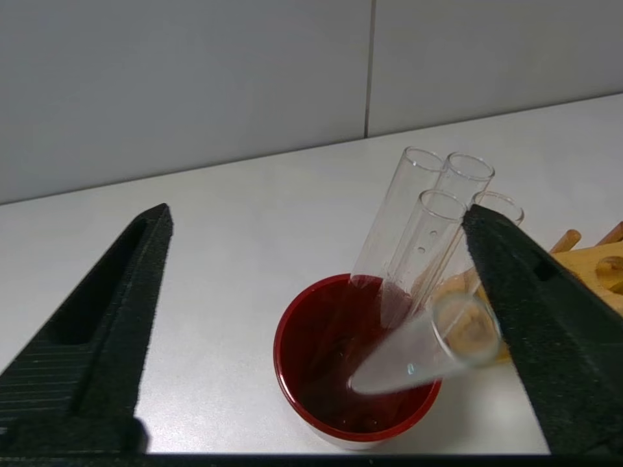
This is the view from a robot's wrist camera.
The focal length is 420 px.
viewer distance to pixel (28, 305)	33.1 centimetres
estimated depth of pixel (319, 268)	33.1 centimetres
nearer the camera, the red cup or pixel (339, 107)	the red cup
